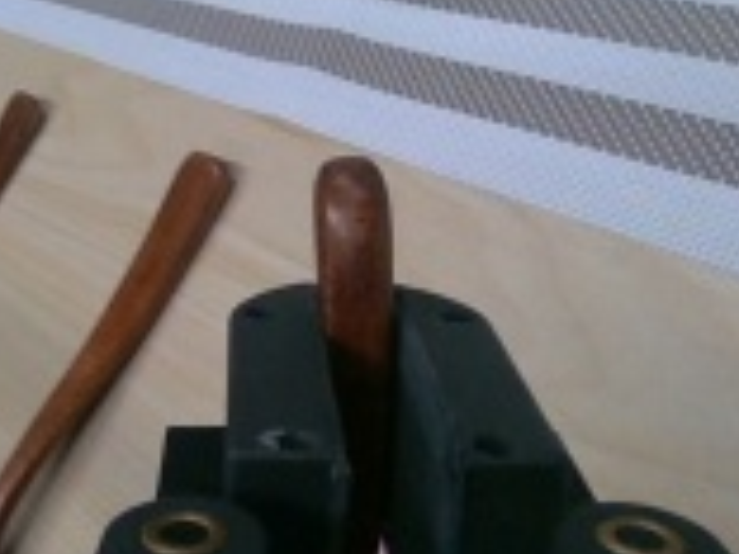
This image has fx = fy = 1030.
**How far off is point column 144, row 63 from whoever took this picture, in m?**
approx. 0.292 m

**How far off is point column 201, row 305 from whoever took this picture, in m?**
approx. 0.240 m

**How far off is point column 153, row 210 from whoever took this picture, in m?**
approx. 0.264 m

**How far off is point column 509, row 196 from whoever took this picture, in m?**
approx. 0.209 m

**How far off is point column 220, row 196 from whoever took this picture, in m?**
approx. 0.248 m

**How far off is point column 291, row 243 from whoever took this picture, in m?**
approx. 0.234 m

